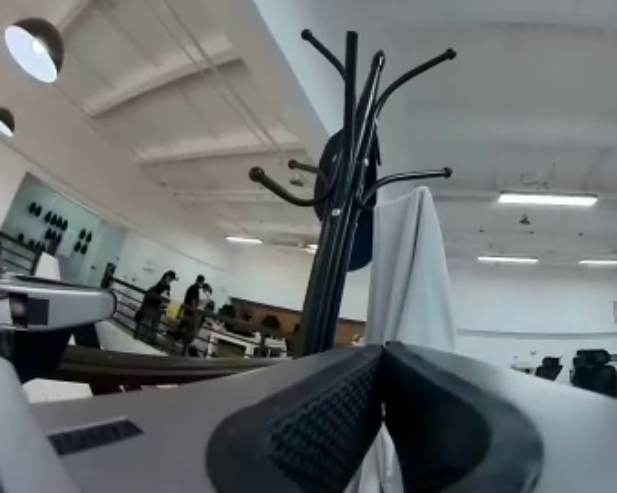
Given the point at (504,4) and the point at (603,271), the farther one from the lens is the point at (603,271).
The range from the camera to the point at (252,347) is 405cm.
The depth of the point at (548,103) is 197cm.
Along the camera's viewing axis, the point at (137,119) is 450cm out.
